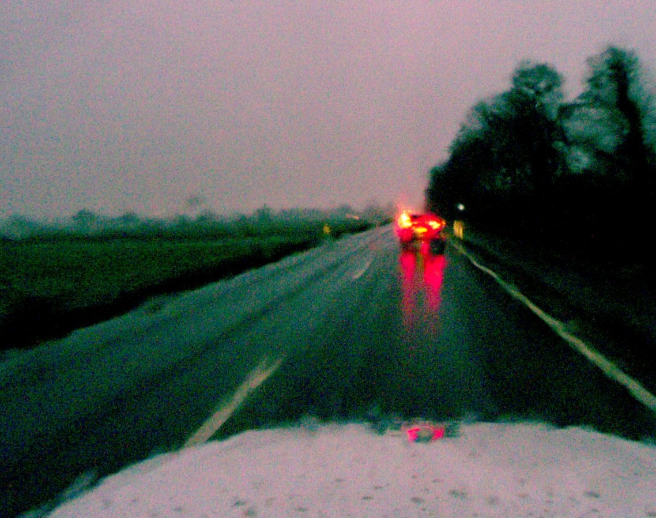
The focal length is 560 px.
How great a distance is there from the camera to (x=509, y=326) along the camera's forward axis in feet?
23.8

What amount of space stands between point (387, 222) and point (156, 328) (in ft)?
50.0

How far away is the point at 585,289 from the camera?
11.8 meters

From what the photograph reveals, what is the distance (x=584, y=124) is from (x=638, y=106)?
10.1 feet

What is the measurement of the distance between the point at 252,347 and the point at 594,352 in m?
3.87

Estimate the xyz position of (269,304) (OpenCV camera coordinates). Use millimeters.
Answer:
(-949, 766, 10197)

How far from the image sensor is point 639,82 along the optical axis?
1044 inches

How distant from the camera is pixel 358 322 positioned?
26.4ft

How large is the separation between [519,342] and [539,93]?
1592 inches

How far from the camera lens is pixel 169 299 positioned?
11.9 metres

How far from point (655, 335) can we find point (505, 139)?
38.3 m

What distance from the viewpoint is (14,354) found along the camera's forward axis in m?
8.24

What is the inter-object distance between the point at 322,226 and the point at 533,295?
26.5 meters

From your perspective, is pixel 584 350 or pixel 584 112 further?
pixel 584 112

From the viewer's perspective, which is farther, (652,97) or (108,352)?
(652,97)

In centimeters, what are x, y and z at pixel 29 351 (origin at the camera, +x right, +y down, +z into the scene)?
(-373, 113, 794)

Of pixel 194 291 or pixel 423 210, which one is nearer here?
pixel 194 291

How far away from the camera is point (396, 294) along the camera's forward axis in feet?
34.6

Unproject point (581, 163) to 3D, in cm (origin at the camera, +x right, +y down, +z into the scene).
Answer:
(1036, -377, 2122)

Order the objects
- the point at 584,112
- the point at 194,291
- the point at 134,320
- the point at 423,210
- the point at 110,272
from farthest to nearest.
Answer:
the point at 110,272
the point at 584,112
the point at 423,210
the point at 194,291
the point at 134,320

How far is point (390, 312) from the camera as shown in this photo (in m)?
8.76

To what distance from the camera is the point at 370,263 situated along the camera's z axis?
692 inches

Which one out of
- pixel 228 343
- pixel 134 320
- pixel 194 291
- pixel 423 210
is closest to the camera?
pixel 228 343
